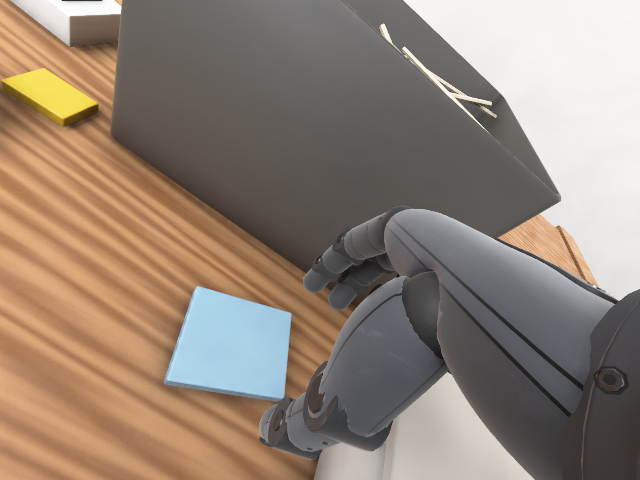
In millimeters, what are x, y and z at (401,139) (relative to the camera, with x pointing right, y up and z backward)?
(58, 72, -216)

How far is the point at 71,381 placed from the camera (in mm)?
190

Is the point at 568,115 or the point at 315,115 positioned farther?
the point at 568,115

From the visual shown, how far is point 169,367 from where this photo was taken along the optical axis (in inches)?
8.46

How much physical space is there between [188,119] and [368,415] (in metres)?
0.261

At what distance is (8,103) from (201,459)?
0.335 meters

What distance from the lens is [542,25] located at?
118.5 centimetres

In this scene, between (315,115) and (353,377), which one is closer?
(353,377)

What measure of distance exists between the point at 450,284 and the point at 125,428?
222 mm

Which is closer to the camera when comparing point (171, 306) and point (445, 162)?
point (445, 162)

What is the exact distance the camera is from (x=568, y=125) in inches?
53.62

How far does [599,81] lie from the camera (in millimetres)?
1239

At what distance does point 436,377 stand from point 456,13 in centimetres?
159.3

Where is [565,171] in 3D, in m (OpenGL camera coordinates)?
(1.204, 0.336, -1.481)

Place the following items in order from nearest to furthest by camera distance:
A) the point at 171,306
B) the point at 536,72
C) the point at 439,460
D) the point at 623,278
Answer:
the point at 439,460 < the point at 171,306 < the point at 536,72 < the point at 623,278

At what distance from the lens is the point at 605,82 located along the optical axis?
1235 mm

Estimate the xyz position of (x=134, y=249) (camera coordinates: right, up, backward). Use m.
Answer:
(-0.156, -0.008, -0.254)

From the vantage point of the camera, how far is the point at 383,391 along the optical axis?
3.34 inches

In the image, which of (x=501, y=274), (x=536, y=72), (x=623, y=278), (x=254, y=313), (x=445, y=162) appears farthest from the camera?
(x=623, y=278)

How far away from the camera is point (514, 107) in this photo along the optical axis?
137.9cm

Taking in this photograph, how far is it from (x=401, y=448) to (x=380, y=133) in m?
0.202

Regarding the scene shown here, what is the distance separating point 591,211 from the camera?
156.2 centimetres

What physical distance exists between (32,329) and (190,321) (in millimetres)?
93
